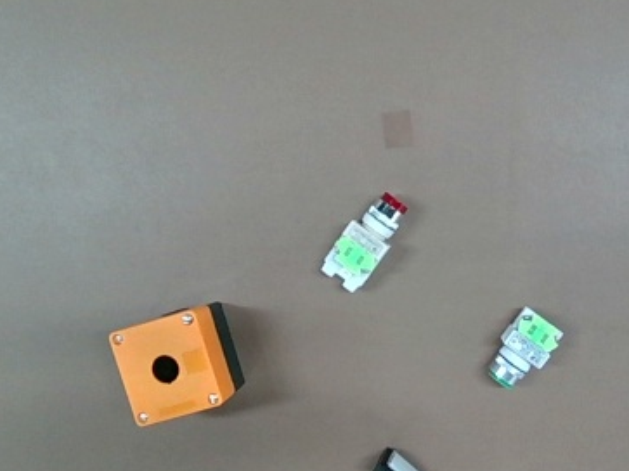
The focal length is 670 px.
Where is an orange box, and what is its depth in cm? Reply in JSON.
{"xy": [175, 359], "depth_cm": 50.2}
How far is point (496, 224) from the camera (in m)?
0.56
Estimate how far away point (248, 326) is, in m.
0.57
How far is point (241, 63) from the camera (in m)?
0.55
